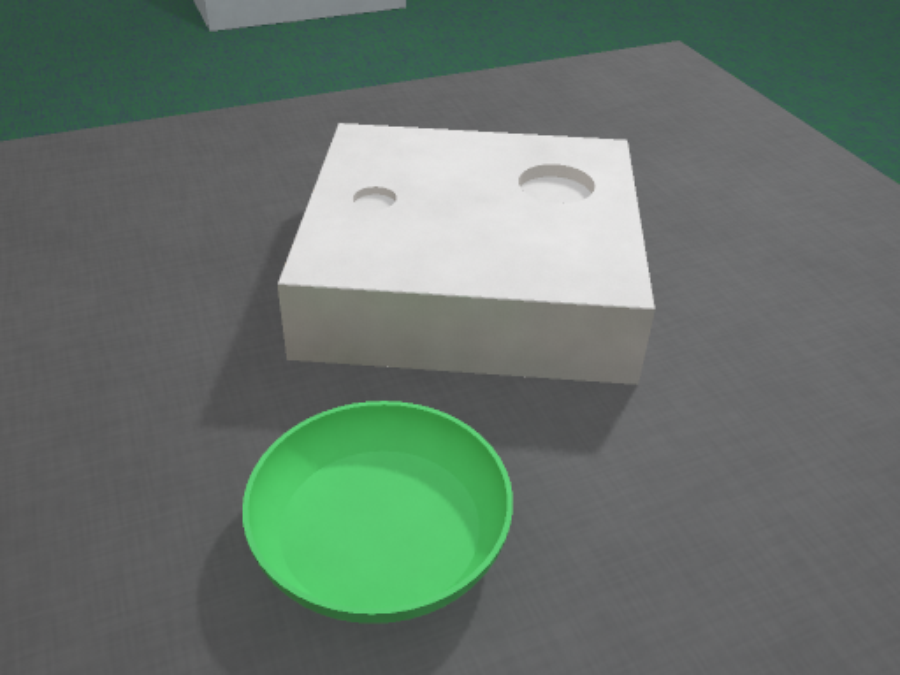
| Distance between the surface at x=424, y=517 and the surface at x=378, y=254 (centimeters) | 13 |
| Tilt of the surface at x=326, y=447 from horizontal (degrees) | 52 |
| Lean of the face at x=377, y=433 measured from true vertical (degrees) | 37 |
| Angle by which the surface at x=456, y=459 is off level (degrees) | 50 |
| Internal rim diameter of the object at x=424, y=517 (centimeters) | 10 |
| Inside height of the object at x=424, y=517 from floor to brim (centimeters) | 2 |
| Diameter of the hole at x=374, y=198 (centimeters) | 2 |
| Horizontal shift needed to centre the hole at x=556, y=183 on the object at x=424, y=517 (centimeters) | 21 |
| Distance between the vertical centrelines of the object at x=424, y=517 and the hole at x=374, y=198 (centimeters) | 18 |
